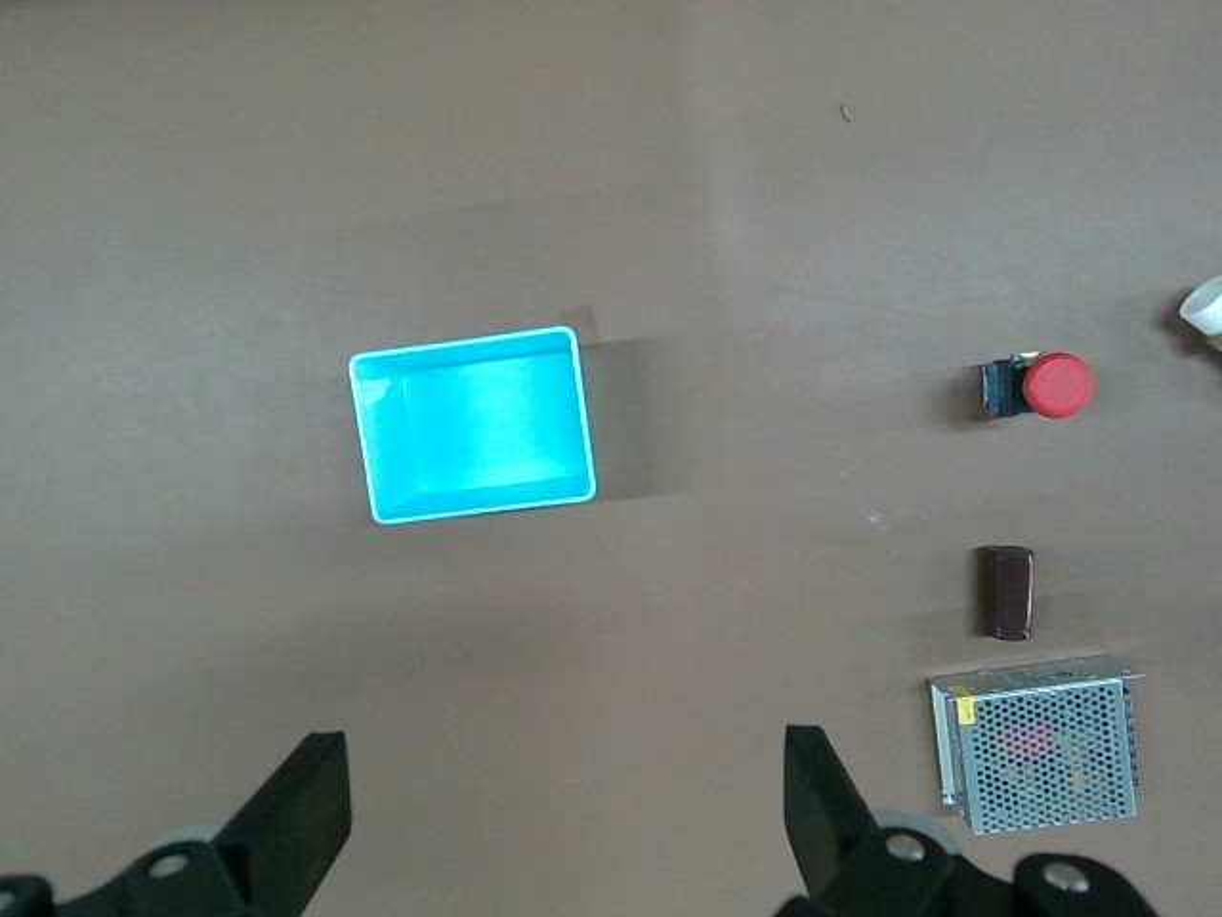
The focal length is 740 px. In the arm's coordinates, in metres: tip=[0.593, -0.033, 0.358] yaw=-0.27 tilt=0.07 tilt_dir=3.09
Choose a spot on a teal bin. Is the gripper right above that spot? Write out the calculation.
Teal bin: at (472, 425)
Where the gripper would land: (638, 500)
Error right in the picture: about -0.118 m
Error up in the picture: about 0.056 m
Picture right, in the arm's axes = (cos(yaw), sin(yaw)) = (cos(-0.27), sin(-0.27)) = (0.964, -0.267)
Picture up, in the arm's axes = (-sin(yaw), cos(yaw)) = (0.267, 0.964)
Move = error right * picture right + error up * picture up = -0.118 * (0.964, -0.267) + 0.056 * (0.267, 0.964) = (-0.099, 0.085) m
Goal = tip + move = (0.593, -0.033) + (-0.099, 0.085) = (0.494, 0.052) m
Distance to move = sqrt((-0.099)^2 + 0.085^2) = 0.130 m
Lined up (within 0.02 m)? 0.130 >= 0.02, so no
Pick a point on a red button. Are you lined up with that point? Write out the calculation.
Red button: at (1058, 383)
Where the gripper would land: (638, 500)
Error right in the picture: about 0.253 m
Error up in the picture: about 0.077 m
Picture right, in the arm's axes = (cos(yaw), sin(yaw)) = (cos(-0.27), sin(-0.27)) = (0.964, -0.267)
Picture up, in the arm's axes = (-sin(yaw), cos(yaw)) = (0.267, 0.964)
Move = error right * picture right + error up * picture up = 0.253 * (0.964, -0.267) + 0.077 * (0.267, 0.964) = (0.264, 0.007) m
Goal = tip + move = (0.593, -0.033) + (0.264, 0.007) = (0.857, -0.026) m
Distance to move = sqrt(0.264^2 + 0.007^2) = 0.264 m
Lined up (within 0.02 m)? 0.264 >= 0.02, so no
